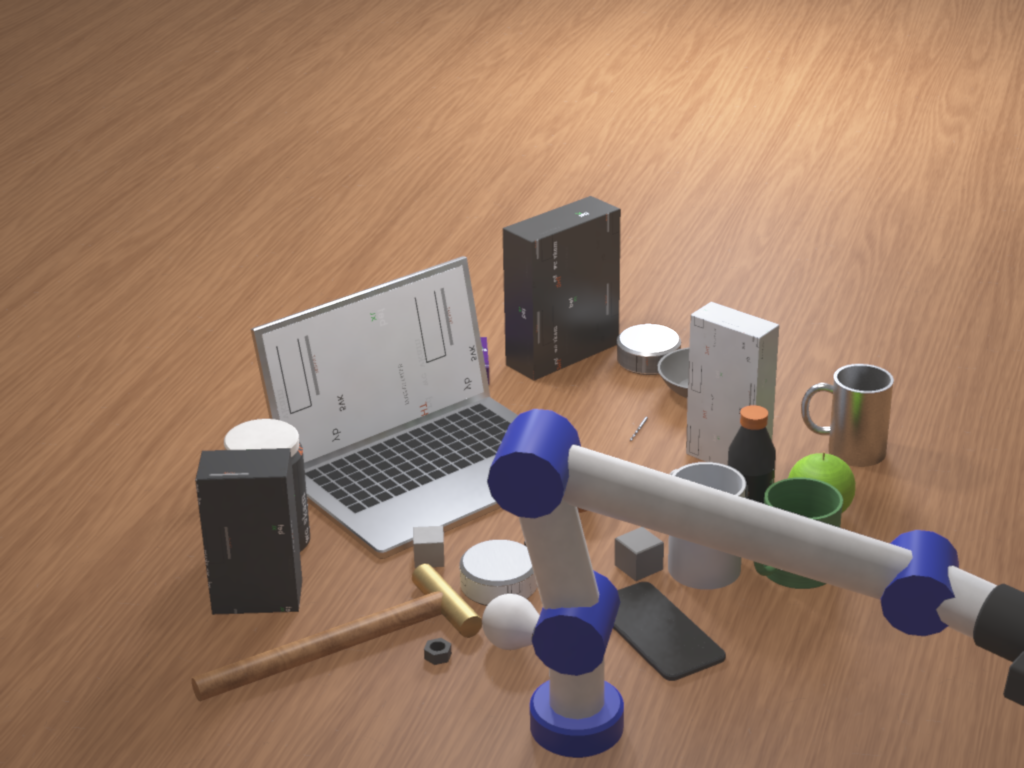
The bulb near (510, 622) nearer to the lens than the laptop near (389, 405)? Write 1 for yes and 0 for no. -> 1
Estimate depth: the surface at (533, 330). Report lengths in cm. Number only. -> 234
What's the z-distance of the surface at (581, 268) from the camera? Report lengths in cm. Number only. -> 235
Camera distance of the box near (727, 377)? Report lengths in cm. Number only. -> 211
